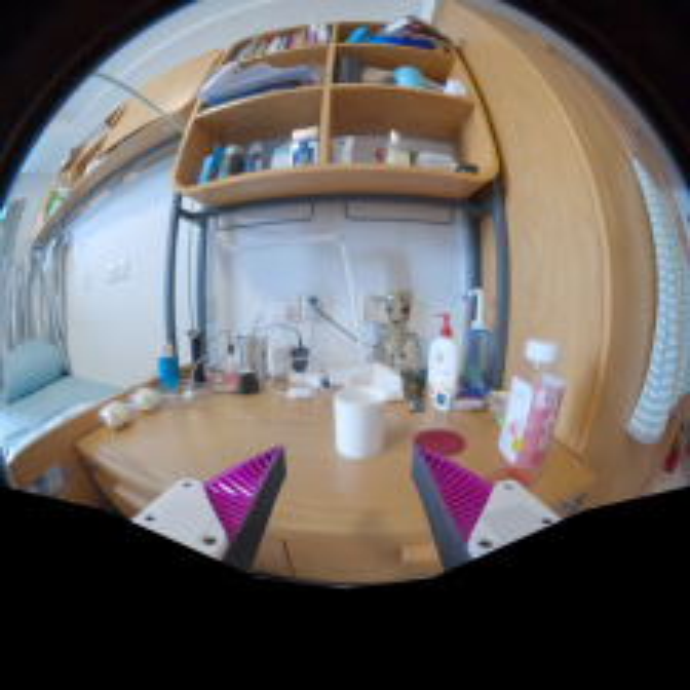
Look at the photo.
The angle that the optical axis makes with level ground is 10°.
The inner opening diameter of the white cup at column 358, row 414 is 7.0 cm.
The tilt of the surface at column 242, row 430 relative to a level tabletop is 0°.
